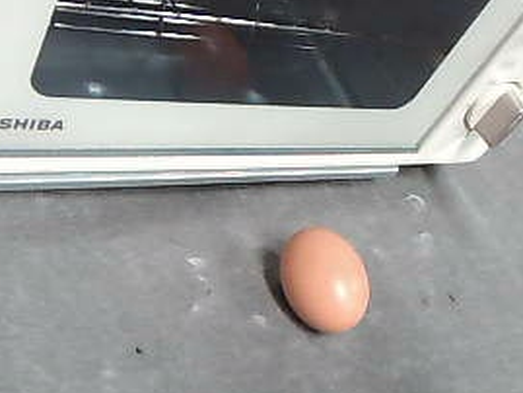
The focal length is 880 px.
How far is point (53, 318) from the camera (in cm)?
39.5
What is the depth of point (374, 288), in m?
0.51
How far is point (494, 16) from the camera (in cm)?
45.9
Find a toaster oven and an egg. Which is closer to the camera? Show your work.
Toaster oven: at (72, 24), depth: about 34.4 cm
Egg: at (323, 273), depth: about 45.2 cm
Compare the depths: 34.4 < 45.2
Answer: toaster oven
